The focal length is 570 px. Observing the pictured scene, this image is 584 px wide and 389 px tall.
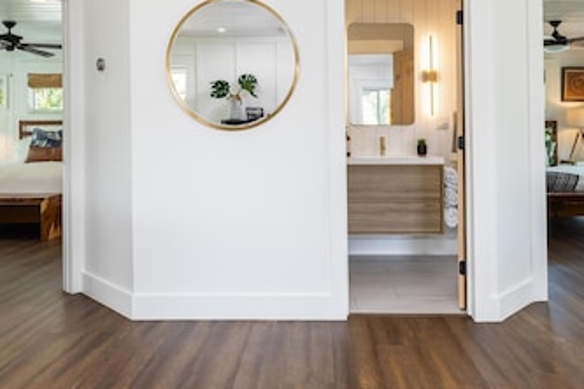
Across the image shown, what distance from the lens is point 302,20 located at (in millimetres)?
3402

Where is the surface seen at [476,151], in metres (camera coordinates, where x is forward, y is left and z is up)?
(3.54, -1.11, 0.27)

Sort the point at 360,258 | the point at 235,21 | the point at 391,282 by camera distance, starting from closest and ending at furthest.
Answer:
the point at 235,21 < the point at 391,282 < the point at 360,258

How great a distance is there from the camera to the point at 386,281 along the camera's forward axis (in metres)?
4.45

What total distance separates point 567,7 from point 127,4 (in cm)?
519

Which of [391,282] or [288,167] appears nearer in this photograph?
[288,167]

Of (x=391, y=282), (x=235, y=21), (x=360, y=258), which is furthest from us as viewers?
(x=360, y=258)

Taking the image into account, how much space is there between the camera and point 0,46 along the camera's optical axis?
24.7 feet

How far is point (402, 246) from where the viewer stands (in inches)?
211

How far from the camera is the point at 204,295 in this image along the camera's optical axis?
138 inches

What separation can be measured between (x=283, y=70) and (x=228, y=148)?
57cm

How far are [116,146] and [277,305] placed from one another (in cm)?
142

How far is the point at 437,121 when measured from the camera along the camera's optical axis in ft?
17.6

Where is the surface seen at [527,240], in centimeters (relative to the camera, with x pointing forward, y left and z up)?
(390, -154, -29)

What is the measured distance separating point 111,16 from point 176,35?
0.53 m

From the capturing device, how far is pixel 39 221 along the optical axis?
600 cm

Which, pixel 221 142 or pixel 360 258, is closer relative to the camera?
pixel 221 142

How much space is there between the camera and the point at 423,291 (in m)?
4.17

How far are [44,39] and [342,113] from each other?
6279mm

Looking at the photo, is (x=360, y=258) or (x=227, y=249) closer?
(x=227, y=249)

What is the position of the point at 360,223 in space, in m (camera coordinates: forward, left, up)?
(5.04, -0.58, -0.24)

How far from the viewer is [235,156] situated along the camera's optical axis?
346 cm

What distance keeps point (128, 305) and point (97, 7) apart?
195 centimetres
